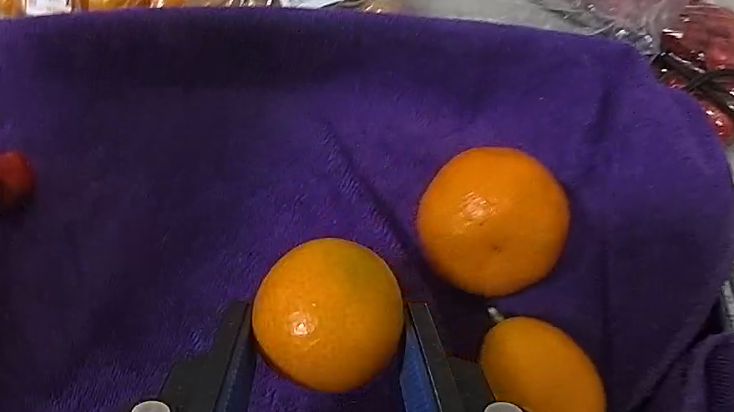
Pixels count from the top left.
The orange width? 3.3 cm
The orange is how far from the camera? 10.0 cm
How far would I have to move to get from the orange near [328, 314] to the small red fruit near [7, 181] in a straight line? 14.0 cm
